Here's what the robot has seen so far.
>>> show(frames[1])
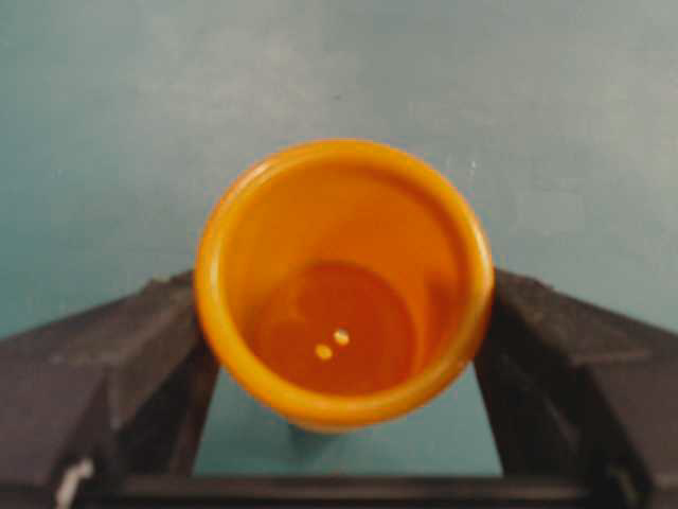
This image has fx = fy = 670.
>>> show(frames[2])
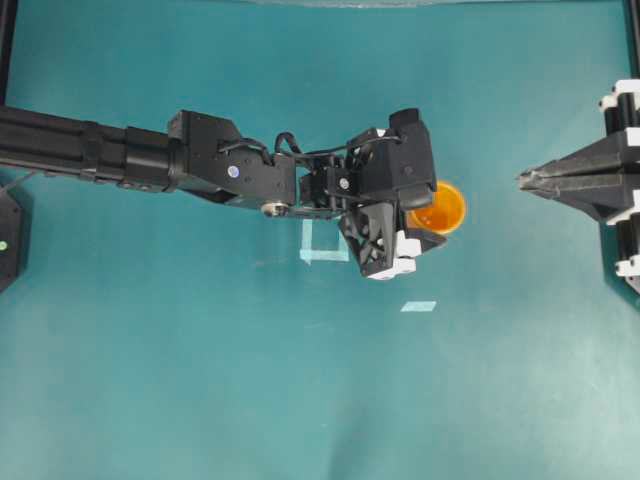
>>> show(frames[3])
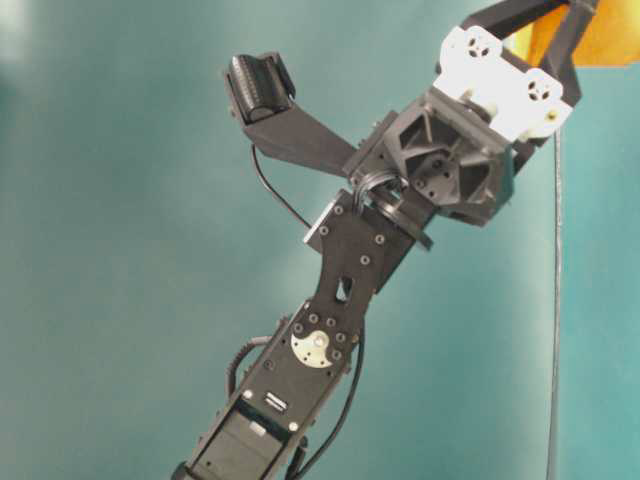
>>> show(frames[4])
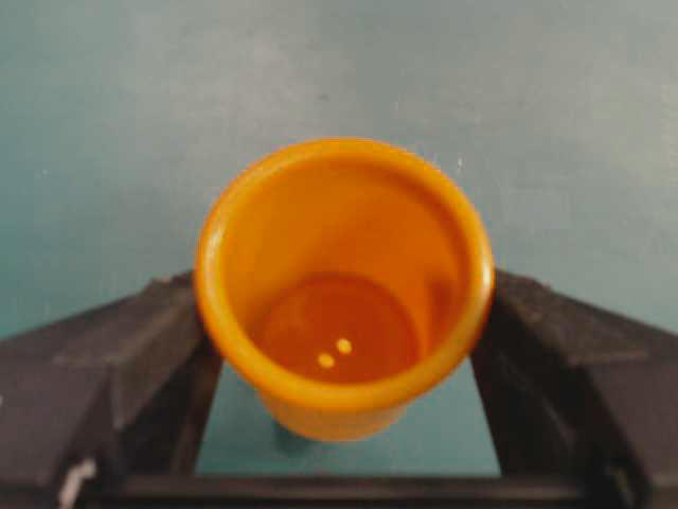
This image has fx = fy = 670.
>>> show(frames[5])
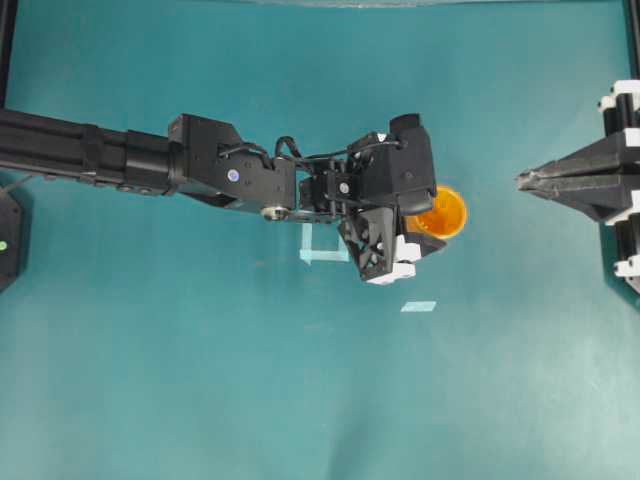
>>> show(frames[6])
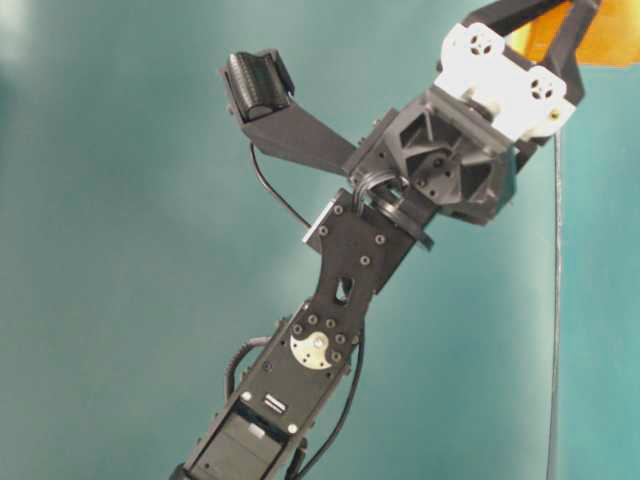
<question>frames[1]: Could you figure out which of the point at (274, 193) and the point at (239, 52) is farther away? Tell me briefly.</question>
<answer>It's the point at (239, 52).</answer>
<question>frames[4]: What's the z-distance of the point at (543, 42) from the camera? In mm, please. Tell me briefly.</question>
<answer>312 mm or so.</answer>
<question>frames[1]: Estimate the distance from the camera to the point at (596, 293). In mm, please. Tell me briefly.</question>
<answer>That's 265 mm.</answer>
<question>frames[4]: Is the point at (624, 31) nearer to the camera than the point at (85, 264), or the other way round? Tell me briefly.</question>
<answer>The closer one is the point at (85, 264).</answer>
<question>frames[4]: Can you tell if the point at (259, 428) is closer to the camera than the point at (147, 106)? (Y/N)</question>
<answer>Y</answer>
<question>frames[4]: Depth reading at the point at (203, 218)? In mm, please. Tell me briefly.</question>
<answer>I'd estimate 264 mm.</answer>
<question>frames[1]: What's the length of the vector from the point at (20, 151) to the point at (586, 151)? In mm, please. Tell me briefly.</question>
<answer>Best guess: 236 mm.</answer>
